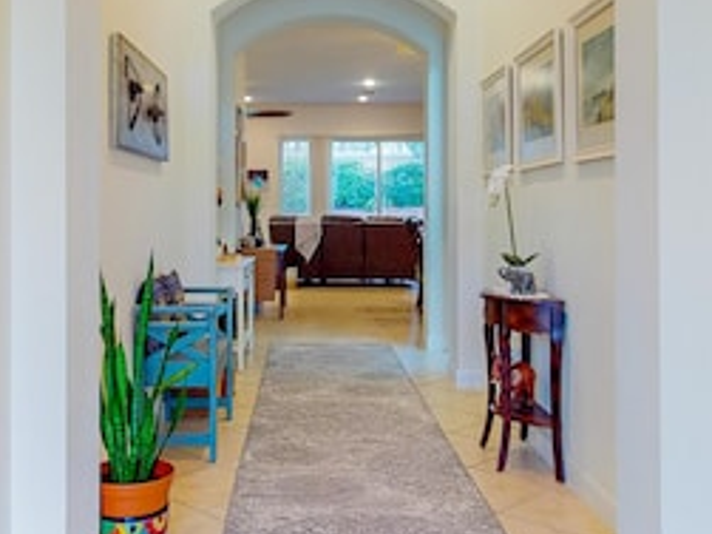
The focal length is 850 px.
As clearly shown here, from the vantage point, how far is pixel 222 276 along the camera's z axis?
5.31 metres

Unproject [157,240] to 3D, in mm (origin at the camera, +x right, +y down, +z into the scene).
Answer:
(-955, -136, 4027)

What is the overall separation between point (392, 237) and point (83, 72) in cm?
911

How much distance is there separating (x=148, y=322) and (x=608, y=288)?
171 cm

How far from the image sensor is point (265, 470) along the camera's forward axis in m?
3.47

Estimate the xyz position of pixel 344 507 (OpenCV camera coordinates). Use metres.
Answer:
(-0.05, 0.83, 3.06)

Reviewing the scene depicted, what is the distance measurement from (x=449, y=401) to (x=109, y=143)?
2484 millimetres

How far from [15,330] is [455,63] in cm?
362

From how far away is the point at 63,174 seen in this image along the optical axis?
6.61 ft

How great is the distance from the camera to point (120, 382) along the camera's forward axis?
2.50 m

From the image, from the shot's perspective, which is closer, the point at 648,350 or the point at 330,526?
the point at 648,350

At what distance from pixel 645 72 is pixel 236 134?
18.6 ft

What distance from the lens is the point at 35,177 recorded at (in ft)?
6.59

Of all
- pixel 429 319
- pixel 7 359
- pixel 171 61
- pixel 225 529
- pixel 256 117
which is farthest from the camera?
pixel 256 117

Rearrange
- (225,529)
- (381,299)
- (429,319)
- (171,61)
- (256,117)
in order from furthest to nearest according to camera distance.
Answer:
(256,117) > (381,299) > (429,319) > (171,61) > (225,529)

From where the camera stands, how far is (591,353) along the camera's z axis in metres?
3.09

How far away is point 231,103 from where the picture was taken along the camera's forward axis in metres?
6.45

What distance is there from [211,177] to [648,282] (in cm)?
339

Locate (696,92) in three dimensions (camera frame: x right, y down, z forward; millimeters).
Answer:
(811, -424, 2068)

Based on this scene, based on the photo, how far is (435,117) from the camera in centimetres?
606

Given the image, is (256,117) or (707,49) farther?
(256,117)

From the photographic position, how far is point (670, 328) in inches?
82.9
